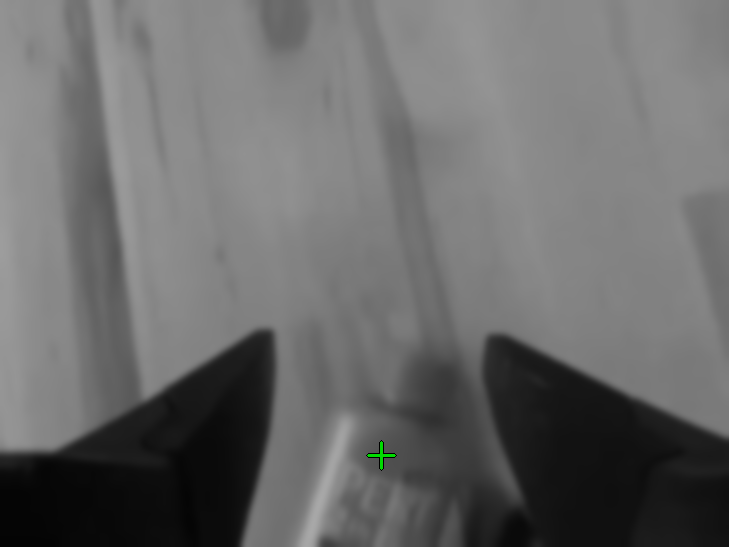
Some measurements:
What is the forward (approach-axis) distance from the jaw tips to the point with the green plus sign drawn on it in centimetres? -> 0.8
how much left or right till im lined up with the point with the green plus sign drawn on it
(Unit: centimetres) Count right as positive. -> 0.2
